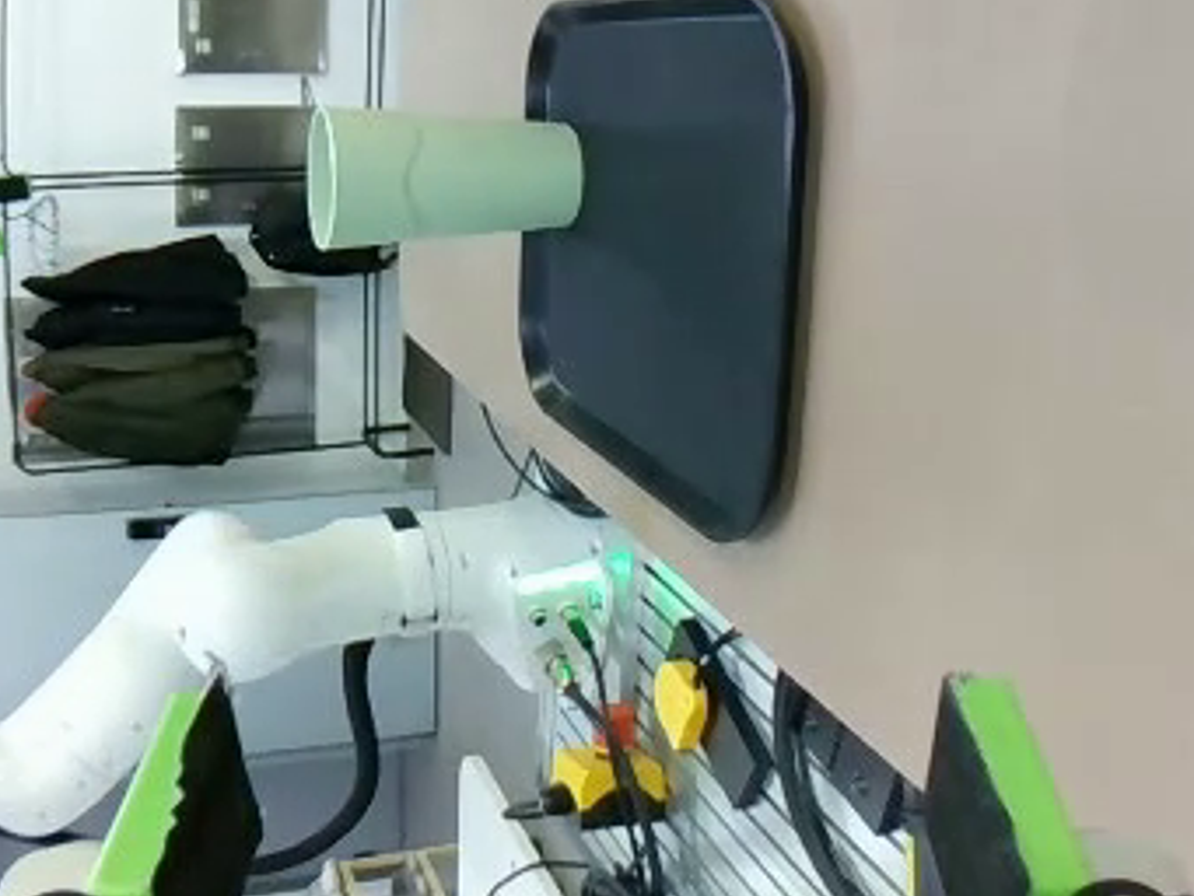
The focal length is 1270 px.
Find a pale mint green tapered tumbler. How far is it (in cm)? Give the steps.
Location: (390, 173)
Opposite edges: (446, 120), (446, 236)
Size in the image = 236 - 120 = 116 px
Real size ~ 6.8 cm
Distance = focal length * real size / size in the image = 1270 * 6.8 / 116 = 74.4 cm
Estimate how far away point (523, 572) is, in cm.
110.1
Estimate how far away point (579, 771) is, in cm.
104.8
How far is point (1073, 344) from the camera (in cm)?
38.9
